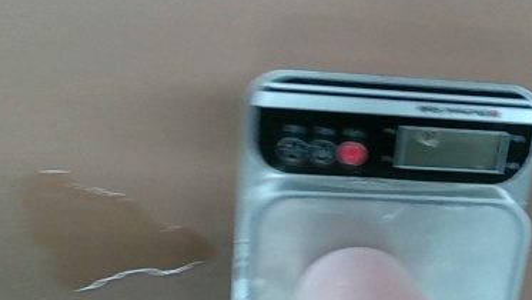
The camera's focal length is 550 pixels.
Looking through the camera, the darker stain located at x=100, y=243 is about 301 millimetres away.
